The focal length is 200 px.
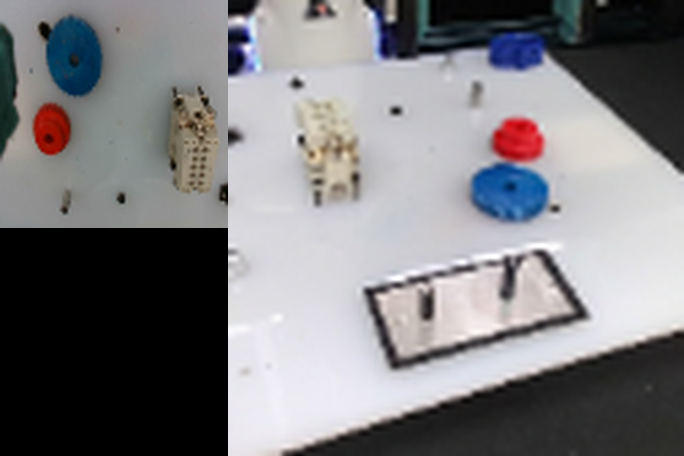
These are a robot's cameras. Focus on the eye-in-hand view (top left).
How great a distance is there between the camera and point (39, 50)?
33.2cm

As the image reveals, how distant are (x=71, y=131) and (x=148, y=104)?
0.462 ft

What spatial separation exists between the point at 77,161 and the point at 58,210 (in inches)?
5.74

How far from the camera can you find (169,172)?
364 mm

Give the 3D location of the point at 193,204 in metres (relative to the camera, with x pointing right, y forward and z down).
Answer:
(0.163, 0.381, 0.186)

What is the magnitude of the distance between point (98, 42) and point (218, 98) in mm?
219

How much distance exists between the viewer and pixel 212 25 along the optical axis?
0.287 m

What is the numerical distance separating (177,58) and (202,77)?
0.052 meters

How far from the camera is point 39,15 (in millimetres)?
312

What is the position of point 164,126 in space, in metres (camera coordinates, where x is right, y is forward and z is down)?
(0.084, 0.340, 0.019)

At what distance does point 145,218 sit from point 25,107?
0.335m

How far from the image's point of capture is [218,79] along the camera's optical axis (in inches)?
12.27

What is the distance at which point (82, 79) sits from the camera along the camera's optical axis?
32.0 centimetres

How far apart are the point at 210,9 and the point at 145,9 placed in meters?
0.103

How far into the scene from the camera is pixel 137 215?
0.400 meters

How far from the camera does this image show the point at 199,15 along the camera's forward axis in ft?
0.930

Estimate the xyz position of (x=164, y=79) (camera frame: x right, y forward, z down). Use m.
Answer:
(0.079, 0.318, -0.056)

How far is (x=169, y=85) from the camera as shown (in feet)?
1.050
